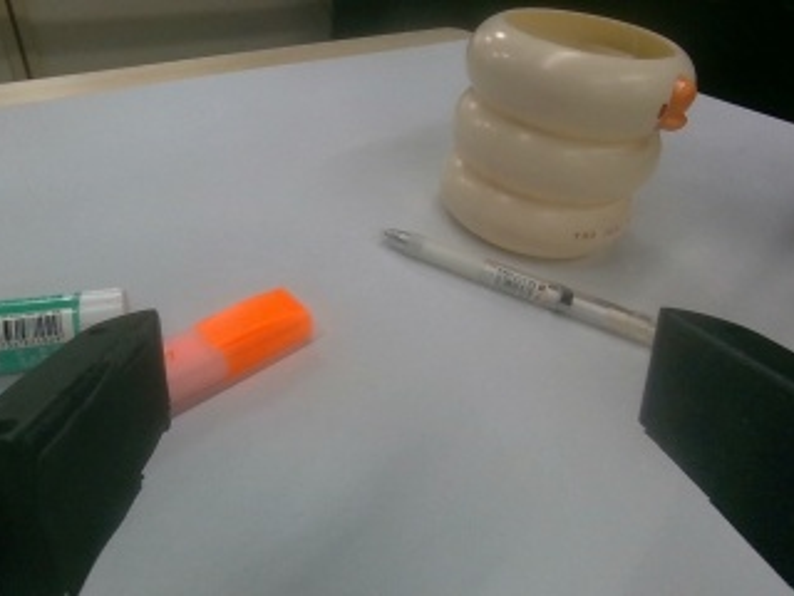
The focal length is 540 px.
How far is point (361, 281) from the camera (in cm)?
24.9
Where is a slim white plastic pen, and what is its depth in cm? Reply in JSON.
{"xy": [547, 294], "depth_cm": 24.2}
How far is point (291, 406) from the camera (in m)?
0.192
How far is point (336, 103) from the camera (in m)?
0.405
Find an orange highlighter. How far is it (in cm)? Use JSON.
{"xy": [259, 329], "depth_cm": 20.1}
